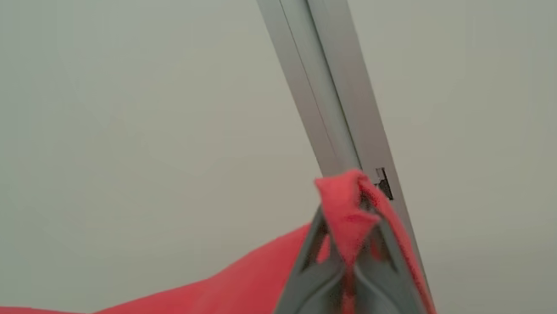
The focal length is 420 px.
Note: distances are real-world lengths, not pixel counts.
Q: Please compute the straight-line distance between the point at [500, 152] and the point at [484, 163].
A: 0.016 meters
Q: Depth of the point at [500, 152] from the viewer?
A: 0.320 meters
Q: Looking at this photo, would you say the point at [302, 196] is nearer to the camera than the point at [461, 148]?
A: nope
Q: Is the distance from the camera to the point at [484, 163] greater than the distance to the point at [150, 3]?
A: nope
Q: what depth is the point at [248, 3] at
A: 0.353 meters
